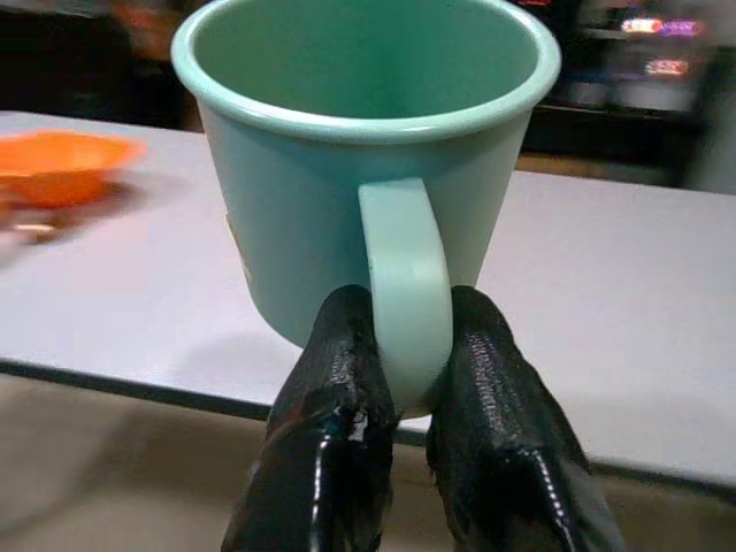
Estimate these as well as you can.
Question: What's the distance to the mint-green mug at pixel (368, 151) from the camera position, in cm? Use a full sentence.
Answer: The estimated depth of the mint-green mug at pixel (368, 151) from the camera is 8.0 centimeters.

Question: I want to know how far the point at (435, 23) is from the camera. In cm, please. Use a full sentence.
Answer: In camera coordinates, the point at (435, 23) has a depth of 12.9 centimeters.

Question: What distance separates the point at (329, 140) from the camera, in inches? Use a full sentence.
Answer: In this image, the depth of the point at (329, 140) is roughly 3.1 inches.

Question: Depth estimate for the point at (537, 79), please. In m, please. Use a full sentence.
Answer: From the lens, the point at (537, 79) is about 0.091 meters away.

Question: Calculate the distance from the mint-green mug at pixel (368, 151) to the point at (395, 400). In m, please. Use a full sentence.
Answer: Going straight from the mint-green mug at pixel (368, 151) to the point at (395, 400) covers 0.042 meters.

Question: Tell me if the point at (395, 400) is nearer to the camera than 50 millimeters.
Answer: No.

